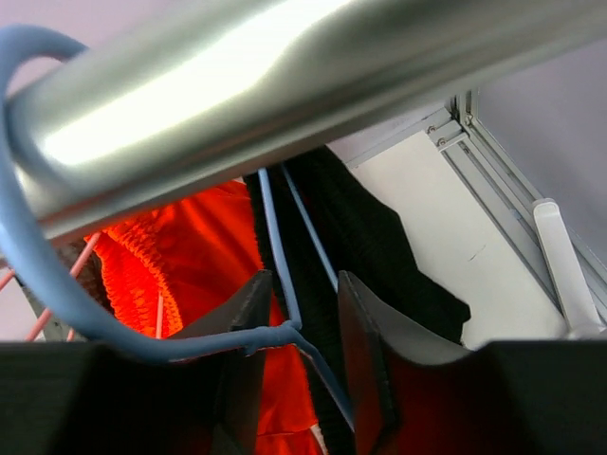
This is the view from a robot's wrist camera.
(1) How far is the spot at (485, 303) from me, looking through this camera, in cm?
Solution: 46.5 centimetres
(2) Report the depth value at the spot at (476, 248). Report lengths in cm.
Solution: 49.4 centimetres
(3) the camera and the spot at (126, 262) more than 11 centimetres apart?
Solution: yes
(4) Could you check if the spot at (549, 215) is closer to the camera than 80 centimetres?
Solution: yes
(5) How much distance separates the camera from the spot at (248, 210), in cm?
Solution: 37.4 centimetres
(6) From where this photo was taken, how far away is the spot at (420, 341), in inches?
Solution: 3.1 inches
